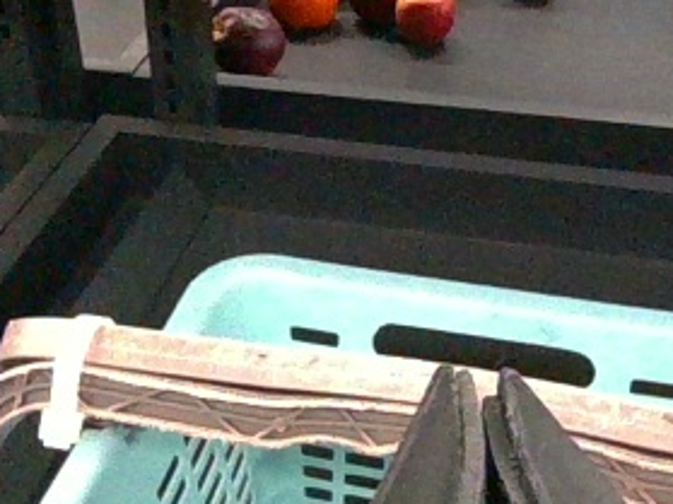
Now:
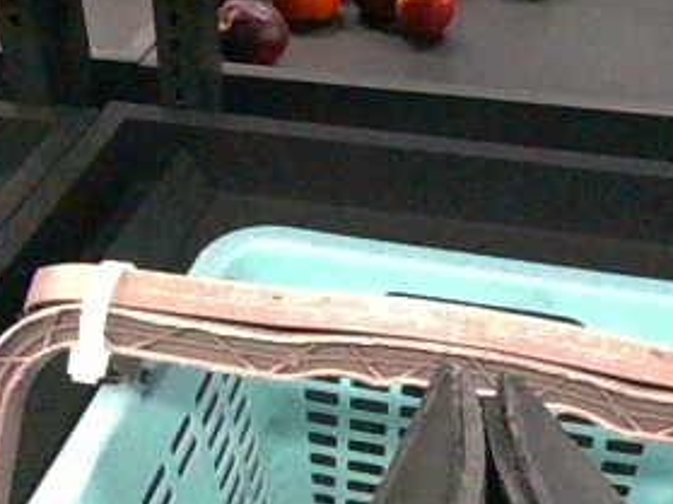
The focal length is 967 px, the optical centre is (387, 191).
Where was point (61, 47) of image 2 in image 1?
[51, 57]
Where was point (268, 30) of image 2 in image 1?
[265, 38]
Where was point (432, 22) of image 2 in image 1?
[433, 30]
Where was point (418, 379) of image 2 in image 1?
hidden
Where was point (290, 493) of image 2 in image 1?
out of view
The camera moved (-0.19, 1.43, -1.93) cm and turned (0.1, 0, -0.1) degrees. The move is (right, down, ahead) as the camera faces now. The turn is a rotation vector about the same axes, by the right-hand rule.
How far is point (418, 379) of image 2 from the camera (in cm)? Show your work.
Same point in image 1: hidden, so can't triangulate
Depth by eye: about 27.1 cm
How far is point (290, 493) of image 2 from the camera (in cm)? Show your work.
Same point in image 1: out of view, so can't triangulate
Depth by eye: about 55.5 cm
